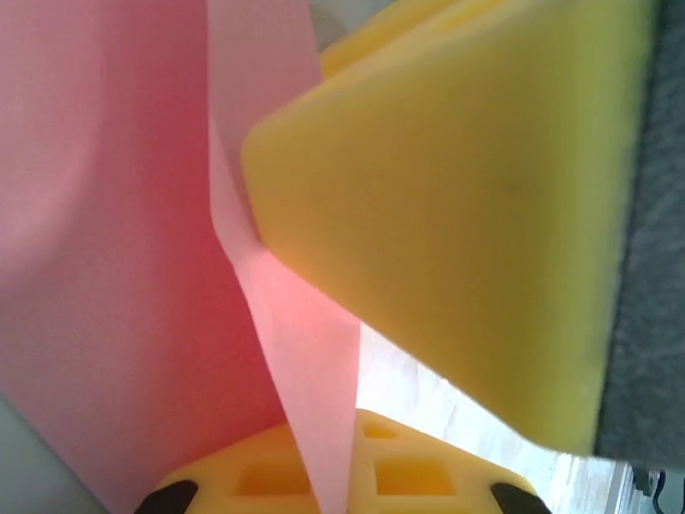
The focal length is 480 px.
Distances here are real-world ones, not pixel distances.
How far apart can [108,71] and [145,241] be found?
0.076 ft

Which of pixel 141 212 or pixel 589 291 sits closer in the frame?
pixel 589 291

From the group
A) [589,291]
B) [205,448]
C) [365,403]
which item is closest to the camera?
[589,291]

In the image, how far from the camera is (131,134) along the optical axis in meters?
0.065

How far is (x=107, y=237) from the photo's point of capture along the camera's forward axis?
0.064 meters

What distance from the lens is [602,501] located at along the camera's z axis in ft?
1.024

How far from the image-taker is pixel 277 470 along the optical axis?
71 mm

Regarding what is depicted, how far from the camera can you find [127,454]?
0.069 metres

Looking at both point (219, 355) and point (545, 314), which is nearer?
point (545, 314)

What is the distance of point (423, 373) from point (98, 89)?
0.103m

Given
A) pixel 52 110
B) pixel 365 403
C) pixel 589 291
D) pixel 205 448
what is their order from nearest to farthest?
pixel 589 291 → pixel 52 110 → pixel 205 448 → pixel 365 403

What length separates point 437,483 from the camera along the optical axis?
70 millimetres

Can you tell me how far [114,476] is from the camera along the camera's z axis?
0.067m

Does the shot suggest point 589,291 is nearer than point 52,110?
Yes

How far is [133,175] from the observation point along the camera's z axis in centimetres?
6.6

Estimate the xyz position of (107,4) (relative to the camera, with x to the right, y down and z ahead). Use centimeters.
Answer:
(-3.0, -3.3, 6.1)

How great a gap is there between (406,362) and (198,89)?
8.3 cm

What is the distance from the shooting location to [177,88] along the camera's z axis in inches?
2.75

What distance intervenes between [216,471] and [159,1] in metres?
0.066

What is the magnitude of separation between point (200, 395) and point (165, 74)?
0.164 feet

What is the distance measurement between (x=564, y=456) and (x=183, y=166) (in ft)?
0.809

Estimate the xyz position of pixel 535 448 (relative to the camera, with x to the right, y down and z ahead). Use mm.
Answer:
(84, 84, 206)

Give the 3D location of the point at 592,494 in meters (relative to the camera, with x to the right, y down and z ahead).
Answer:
(0.156, 0.147, 0.291)
